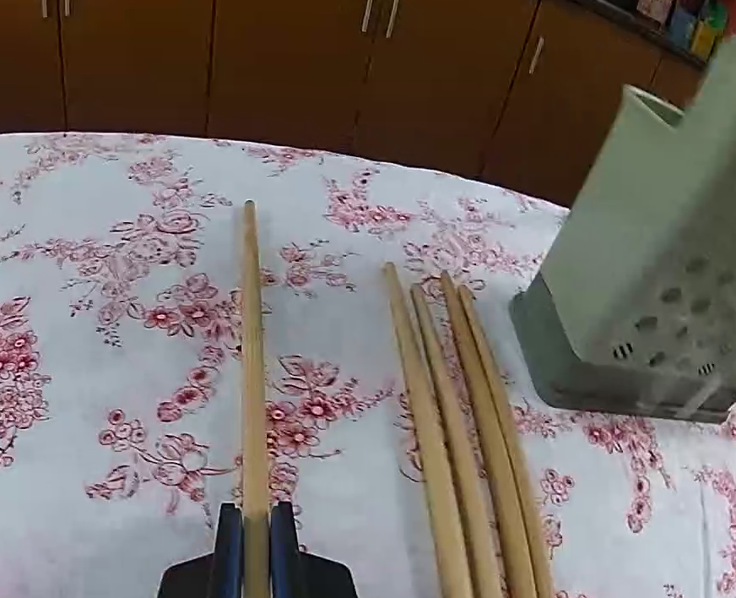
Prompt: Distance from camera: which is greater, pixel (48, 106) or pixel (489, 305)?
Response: pixel (48, 106)

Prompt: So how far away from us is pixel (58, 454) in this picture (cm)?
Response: about 11.8 cm

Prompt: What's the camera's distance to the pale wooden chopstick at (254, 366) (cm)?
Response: about 15.4 cm

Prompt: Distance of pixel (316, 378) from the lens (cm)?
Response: about 16.1 cm

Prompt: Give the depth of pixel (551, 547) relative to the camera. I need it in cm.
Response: about 14.1 cm

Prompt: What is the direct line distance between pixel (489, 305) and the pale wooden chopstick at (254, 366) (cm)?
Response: about 10.7 cm

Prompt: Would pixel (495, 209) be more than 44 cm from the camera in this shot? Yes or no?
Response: no

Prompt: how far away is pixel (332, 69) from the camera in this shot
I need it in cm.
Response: about 121.3 cm

